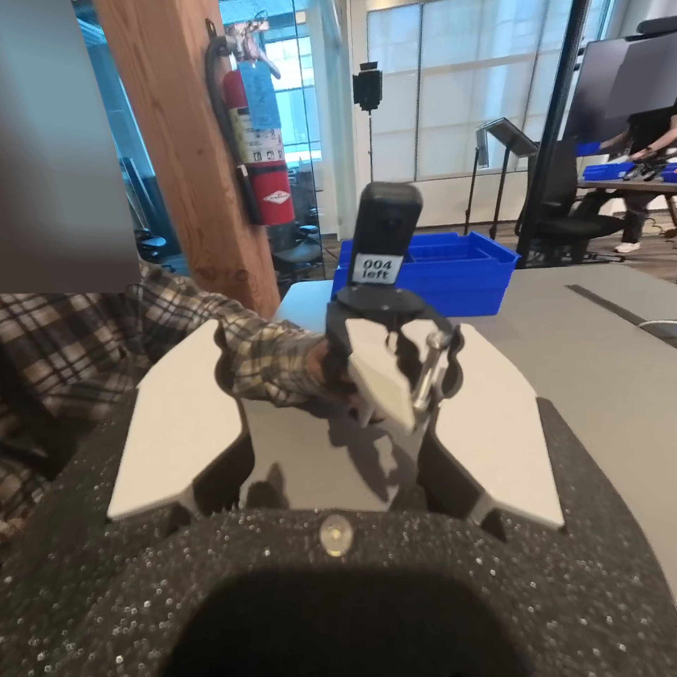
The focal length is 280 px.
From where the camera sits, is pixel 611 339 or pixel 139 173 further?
pixel 139 173

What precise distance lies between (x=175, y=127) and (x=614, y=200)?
5818 millimetres

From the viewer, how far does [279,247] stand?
2.559 m

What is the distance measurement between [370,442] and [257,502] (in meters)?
0.242

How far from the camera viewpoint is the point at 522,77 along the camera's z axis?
389.2 centimetres

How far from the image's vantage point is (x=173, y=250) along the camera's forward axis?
12.636 ft

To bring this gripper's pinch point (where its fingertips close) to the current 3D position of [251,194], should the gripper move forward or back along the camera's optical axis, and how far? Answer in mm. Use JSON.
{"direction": "forward", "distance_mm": 523}

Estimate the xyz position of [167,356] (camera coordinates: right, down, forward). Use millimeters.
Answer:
(-58, 6, 97)

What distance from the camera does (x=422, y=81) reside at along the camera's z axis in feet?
13.072

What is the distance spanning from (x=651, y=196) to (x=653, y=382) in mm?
3179

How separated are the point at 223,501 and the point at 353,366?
0.109m

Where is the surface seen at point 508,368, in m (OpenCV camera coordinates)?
(0.057, 0.010, 0.095)

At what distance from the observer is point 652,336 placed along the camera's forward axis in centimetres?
39.5

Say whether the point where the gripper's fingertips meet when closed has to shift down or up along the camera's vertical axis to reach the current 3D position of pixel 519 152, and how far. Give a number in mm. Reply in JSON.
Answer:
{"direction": "up", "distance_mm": 1077}

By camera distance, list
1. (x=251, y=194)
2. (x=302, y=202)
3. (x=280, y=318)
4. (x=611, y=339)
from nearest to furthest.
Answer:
(x=611, y=339)
(x=280, y=318)
(x=251, y=194)
(x=302, y=202)

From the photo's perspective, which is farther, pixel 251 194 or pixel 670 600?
pixel 251 194

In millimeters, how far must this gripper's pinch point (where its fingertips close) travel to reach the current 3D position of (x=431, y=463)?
86

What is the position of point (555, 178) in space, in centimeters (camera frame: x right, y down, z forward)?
(164.7, -121.1, 215.5)

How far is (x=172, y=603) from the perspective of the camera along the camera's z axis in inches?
1.63

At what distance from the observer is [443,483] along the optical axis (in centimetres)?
6.9

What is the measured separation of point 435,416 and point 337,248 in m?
4.255

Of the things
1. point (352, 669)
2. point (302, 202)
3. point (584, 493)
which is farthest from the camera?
point (302, 202)

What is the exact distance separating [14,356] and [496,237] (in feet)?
15.537

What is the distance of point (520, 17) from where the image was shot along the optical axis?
11.865 feet

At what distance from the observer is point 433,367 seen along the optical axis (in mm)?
130

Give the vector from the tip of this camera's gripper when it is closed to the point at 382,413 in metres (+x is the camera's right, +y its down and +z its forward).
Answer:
(0.023, 0.049, 0.005)

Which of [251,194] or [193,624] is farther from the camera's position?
[251,194]
